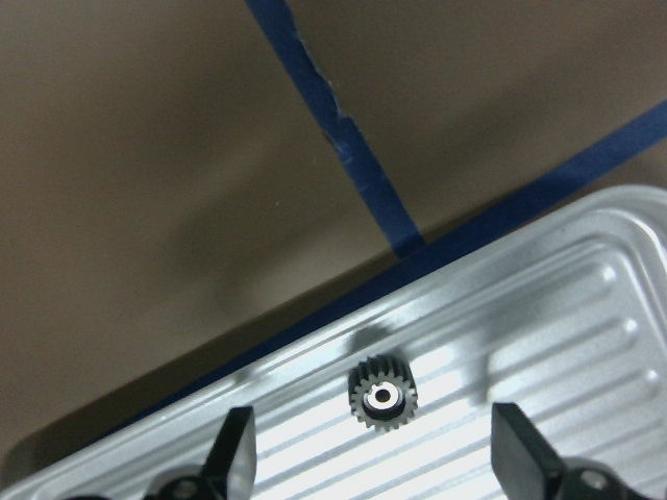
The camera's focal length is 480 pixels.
the spot at (447, 160) camera distance	0.148m.
straight-line distance the silver ridged tray seen at (543, 301) to the spot at (647, 303)	0.033m.
measured depth of the silver ridged tray seen at (543, 301)	0.154m.
viewer distance to the spot at (543, 111)	0.145m.
the spot at (120, 363) camera depth	0.164m.
lens-to-spot at (237, 386) distance	0.157m.
true distance the spot at (296, 200) to the spot at (543, 111)	0.079m.
